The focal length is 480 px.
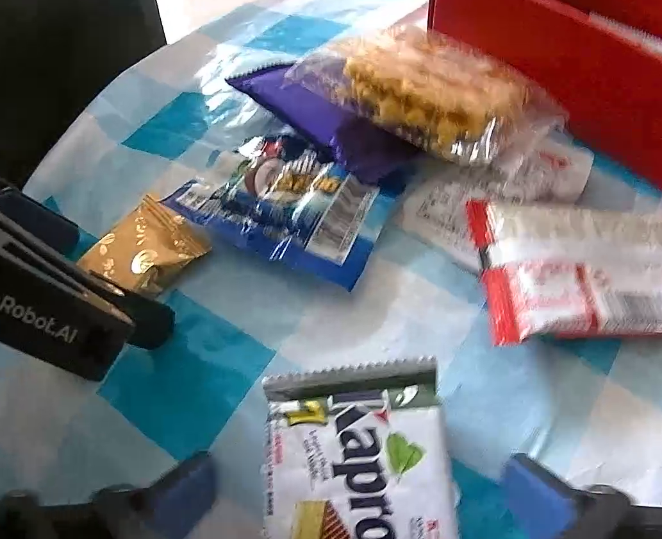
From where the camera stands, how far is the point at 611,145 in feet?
0.682

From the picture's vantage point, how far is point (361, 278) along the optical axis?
0.182 metres

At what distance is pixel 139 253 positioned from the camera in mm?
187

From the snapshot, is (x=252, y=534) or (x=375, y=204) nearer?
(x=252, y=534)

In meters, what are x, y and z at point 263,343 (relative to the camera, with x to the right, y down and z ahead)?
(-0.025, 0.027, 0.172)

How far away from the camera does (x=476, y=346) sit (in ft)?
0.531

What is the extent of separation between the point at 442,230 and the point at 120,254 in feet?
0.435

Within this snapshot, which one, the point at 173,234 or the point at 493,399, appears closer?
the point at 493,399

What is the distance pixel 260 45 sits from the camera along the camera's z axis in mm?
295

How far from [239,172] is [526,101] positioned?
128 mm

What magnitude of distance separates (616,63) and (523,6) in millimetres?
51

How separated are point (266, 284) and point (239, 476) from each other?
0.074 metres

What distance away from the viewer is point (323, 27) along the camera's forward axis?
0.301 metres

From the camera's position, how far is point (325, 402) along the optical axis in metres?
0.131

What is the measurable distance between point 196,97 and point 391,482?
23.8 cm

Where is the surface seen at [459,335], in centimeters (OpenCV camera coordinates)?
(4.6, 2.3, 16.5)

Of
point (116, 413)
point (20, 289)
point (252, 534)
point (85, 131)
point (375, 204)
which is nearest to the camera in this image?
point (20, 289)

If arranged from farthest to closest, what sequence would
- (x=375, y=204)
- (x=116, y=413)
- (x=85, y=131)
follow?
(x=85, y=131), (x=375, y=204), (x=116, y=413)

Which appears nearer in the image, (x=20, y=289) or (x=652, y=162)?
(x=20, y=289)

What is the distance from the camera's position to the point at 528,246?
161 millimetres

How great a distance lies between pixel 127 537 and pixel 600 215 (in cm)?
19.1

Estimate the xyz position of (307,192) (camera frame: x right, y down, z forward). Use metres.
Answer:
(-0.009, -0.031, 0.188)

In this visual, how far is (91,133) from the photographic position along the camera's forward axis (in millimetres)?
253
